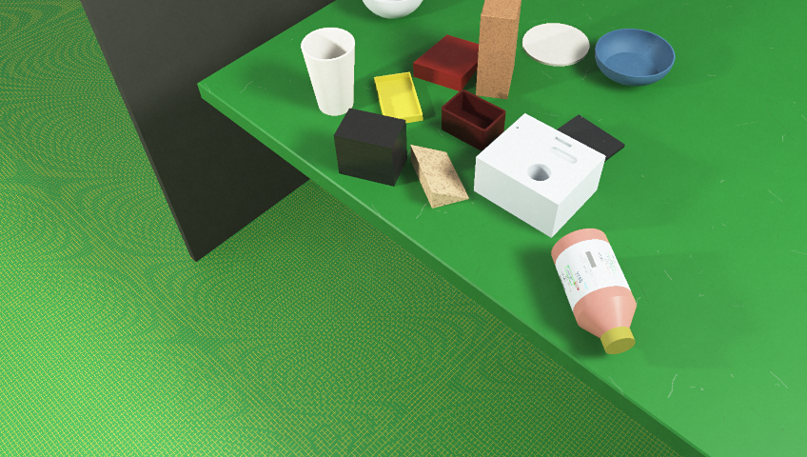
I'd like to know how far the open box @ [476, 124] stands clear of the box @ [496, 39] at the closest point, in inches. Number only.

1.3

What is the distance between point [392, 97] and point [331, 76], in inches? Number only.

4.2

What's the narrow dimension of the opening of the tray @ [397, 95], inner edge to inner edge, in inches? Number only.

1.8

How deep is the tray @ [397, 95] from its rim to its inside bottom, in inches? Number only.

0.3

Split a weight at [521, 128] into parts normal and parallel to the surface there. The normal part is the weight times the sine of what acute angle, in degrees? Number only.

89

